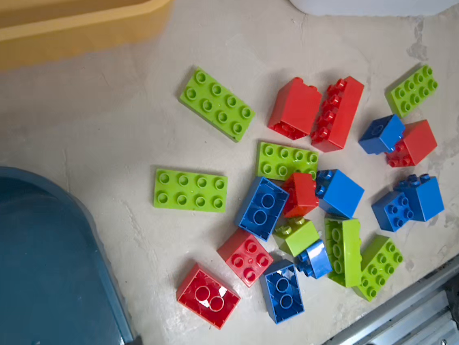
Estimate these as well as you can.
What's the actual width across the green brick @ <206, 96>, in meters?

0.03 meters, roughly.

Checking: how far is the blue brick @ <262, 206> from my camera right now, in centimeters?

Estimated at 25 centimeters.

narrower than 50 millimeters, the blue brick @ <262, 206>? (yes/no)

yes

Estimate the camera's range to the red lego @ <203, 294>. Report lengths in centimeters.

Roughly 24 centimeters from the viewpoint.

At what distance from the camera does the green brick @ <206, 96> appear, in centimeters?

Its depth is about 24 centimeters.

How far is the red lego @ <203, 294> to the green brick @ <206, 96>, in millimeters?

approx 165 millimeters

